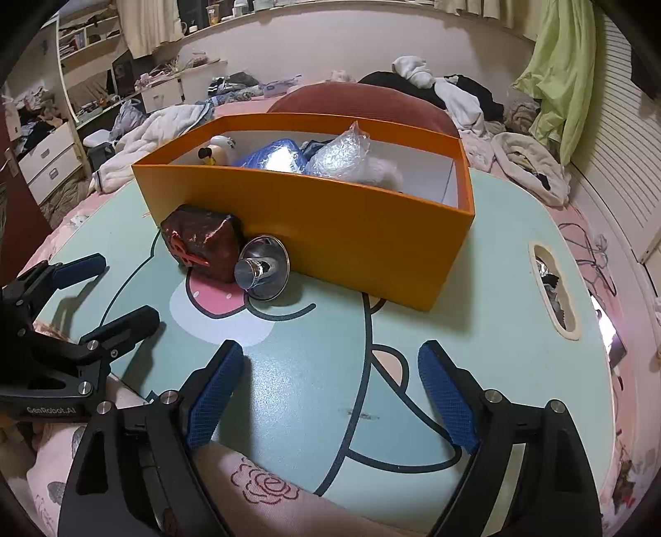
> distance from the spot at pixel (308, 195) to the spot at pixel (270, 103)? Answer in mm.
1252 mm.
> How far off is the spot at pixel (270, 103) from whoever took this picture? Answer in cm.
101.4 cm.
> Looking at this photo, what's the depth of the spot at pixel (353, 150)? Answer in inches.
5.6 in.
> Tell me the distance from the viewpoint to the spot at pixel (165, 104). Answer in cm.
97.5 cm.
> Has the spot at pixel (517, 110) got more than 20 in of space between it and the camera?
Yes.
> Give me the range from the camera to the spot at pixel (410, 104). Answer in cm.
30.4 cm.
